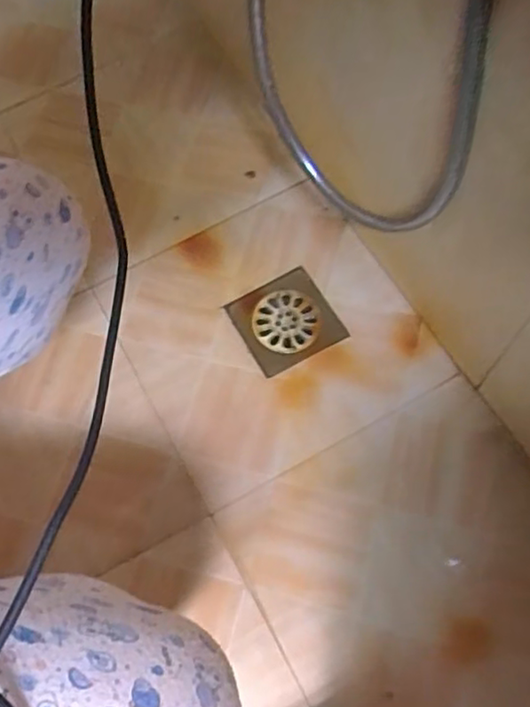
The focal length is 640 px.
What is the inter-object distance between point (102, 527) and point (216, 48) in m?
0.646

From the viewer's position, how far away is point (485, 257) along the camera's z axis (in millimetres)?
625

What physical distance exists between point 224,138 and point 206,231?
5.42 inches

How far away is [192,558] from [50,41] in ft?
2.337

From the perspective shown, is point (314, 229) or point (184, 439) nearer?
point (184, 439)

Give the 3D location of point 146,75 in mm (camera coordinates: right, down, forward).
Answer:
(-163, -383, 889)

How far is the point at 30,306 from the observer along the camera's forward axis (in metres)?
0.434

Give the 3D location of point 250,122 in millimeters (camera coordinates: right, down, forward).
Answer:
(-18, -288, 808)

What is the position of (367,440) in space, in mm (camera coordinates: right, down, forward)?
(104, 89, 649)

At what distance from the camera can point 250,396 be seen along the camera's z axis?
0.676m

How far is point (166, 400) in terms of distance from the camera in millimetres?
670

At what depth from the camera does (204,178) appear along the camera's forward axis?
0.794m

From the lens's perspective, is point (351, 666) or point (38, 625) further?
point (351, 666)

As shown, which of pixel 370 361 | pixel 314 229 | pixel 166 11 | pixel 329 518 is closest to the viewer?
pixel 329 518

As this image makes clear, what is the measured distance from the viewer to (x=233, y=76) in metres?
0.844

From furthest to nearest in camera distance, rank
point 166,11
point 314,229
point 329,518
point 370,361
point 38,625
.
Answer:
point 166,11, point 314,229, point 370,361, point 329,518, point 38,625

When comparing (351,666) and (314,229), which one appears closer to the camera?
(351,666)

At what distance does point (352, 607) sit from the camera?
0.579 metres

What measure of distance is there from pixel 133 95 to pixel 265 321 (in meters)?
0.397

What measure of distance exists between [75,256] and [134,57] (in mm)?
577

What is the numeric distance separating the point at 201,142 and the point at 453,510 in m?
0.530

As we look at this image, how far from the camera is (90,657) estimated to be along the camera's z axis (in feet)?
0.913

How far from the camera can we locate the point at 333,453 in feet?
2.124
